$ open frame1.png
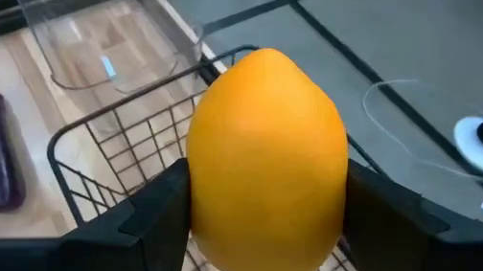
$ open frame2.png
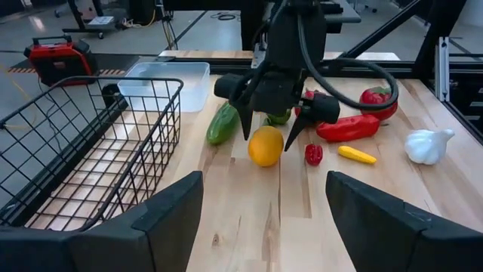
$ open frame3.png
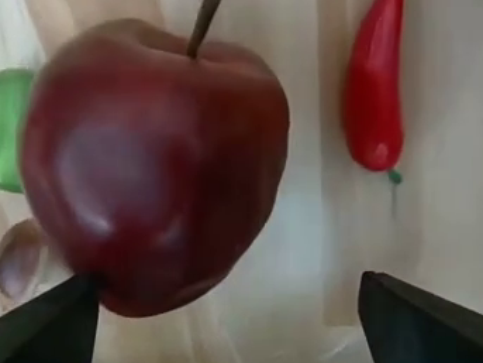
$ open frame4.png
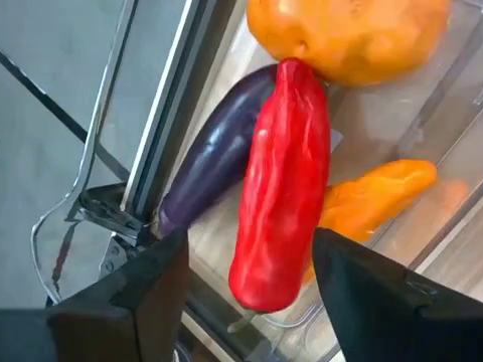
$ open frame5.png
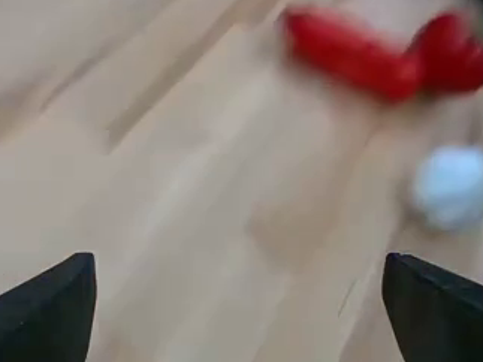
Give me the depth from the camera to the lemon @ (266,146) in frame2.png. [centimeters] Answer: Looks like 39.0 centimeters.
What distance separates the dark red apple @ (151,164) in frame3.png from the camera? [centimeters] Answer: Around 8.9 centimeters.
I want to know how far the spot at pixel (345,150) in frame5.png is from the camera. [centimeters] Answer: Maybe 35.8 centimeters.
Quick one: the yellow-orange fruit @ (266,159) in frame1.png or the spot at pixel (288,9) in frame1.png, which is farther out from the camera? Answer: The spot at pixel (288,9) in frame1.png.
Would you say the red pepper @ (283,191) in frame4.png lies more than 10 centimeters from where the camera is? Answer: yes
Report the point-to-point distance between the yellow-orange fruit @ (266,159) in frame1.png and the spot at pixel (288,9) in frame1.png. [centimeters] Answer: 186.9 centimeters
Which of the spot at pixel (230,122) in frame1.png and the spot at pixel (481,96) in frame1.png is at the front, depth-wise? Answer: That would be the spot at pixel (230,122) in frame1.png.
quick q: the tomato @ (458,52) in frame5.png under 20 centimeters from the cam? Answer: no
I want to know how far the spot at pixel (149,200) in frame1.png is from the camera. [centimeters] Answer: The camera is 7.4 centimeters from the spot at pixel (149,200) in frame1.png.
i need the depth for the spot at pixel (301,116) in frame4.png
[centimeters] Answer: The depth is 14.9 centimeters.
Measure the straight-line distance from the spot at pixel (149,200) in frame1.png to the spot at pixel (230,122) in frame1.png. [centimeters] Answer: About 3.0 centimeters apart.
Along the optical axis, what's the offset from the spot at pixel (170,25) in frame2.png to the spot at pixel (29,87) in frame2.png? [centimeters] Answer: 149.4 centimeters farther.
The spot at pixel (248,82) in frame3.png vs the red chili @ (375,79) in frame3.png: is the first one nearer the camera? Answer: yes
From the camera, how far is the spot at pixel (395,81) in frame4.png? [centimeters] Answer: I'd say 17.8 centimeters.
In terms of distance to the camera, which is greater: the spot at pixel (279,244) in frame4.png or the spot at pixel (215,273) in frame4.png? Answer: The spot at pixel (215,273) in frame4.png sits farther back.
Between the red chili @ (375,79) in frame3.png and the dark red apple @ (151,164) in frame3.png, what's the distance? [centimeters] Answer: Looks like 7.4 centimeters.
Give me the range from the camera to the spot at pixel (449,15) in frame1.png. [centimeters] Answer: Somewhere near 192.8 centimeters.
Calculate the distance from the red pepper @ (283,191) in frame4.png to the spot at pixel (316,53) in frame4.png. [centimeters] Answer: Estimated: 6.3 centimeters.
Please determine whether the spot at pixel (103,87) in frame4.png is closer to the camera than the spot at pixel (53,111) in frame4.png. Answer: yes
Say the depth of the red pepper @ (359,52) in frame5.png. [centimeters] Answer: That's 36.9 centimeters.
